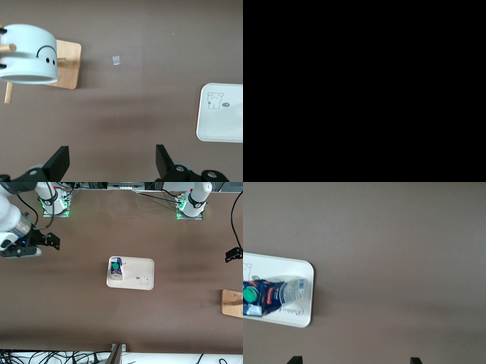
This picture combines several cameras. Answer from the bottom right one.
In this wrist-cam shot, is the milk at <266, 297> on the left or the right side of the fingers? Left, that's it.
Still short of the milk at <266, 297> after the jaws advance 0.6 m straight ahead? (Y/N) N
